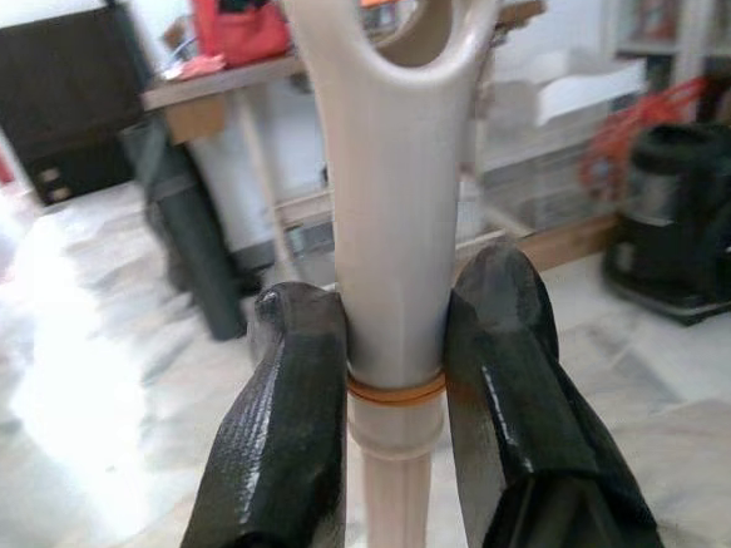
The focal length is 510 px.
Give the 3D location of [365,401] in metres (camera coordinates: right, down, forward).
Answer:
(0.000, 0.026, 0.103)

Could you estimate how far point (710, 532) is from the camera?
33.36 inches

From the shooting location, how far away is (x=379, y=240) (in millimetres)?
81

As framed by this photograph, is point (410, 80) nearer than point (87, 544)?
Yes

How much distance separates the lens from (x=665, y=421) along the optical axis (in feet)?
3.276

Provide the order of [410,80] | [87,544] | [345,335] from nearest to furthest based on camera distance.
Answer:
[410,80] → [345,335] → [87,544]

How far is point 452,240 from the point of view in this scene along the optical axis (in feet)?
0.285

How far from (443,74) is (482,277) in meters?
0.046

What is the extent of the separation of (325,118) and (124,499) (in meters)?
1.228

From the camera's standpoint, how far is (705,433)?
966 millimetres

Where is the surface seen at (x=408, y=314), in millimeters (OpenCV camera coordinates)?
(7, 7, 89)

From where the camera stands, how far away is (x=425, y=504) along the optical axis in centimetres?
13.6

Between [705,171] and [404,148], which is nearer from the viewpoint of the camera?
[404,148]

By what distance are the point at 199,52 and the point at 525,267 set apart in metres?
1.363

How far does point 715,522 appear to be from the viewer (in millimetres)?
857

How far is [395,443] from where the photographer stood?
109 millimetres

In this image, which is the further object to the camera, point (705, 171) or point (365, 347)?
point (705, 171)

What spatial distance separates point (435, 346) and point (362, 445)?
34 millimetres

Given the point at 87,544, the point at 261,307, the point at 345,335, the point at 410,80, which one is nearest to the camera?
the point at 410,80

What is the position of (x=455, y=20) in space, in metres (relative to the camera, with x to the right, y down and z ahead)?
(0.012, -0.033, 0.067)

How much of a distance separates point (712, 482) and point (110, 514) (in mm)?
1152

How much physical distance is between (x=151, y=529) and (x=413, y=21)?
1.158 meters

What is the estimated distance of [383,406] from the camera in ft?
0.335
